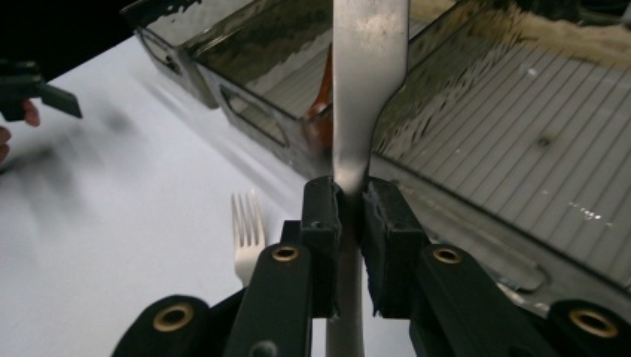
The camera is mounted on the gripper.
- Depth estimate for the spot at (465, 208), please. (Unit: metres)
- Depth: 0.143 meters.
- What is the distance between the camera and the spot at (578, 127)? (Unit: metres)
- Around 0.240 meters.
- How far is the spot at (584, 112) from me, looking through this camera? (Unit: metres)
- Close to 0.247 meters.
- is the spot at (139, 161) further away than 0.7 meters from cam
Return a boolean.
- False
